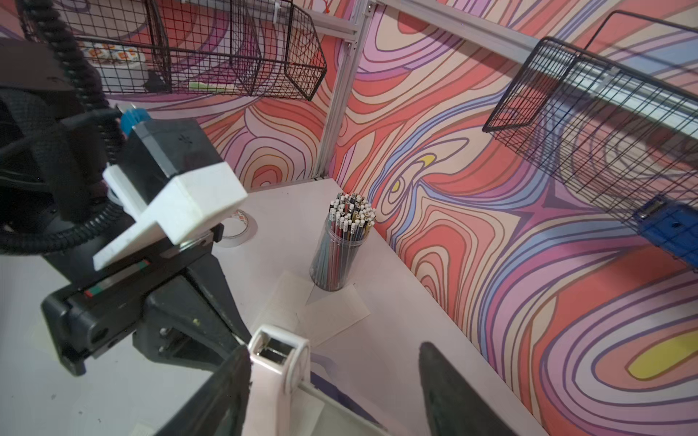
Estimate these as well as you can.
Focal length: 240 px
* **sensor-to-point at [372, 41] distance:** 59 centimetres
* **camera-to-point at [165, 415] distance:** 32 centimetres
* **more remote of the point at [212, 312] and the point at [557, 351]:** the point at [557, 351]
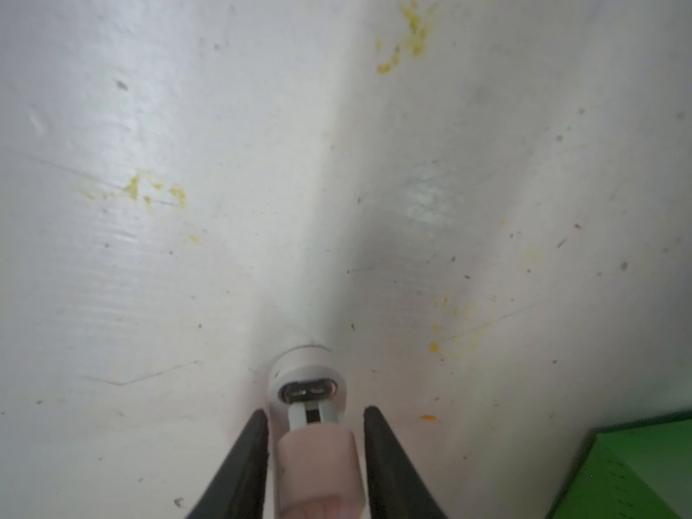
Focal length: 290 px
* **sensor-to-point at [326, 302] distance:** 10 centimetres
* **camera-to-point at [368, 36] distance:** 7 centimetres
* **more remote of the point at [102, 129] and the point at [555, 102]:** the point at [555, 102]
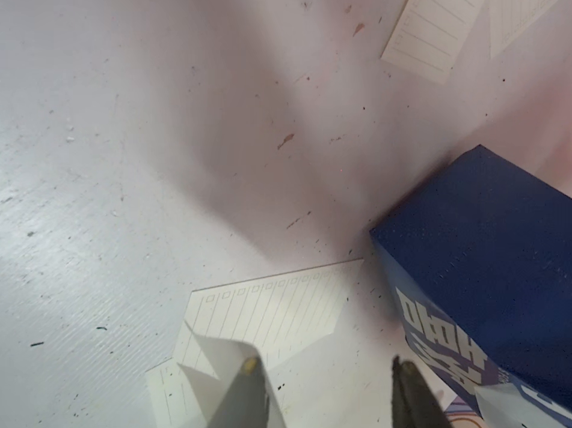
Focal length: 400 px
* **sensor-to-point at [245, 107] distance:** 18 centimetres
* **camera-to-point at [355, 332] distance:** 38 centimetres
* **more remote of the point at [107, 353] and the point at [416, 170]:** the point at [416, 170]
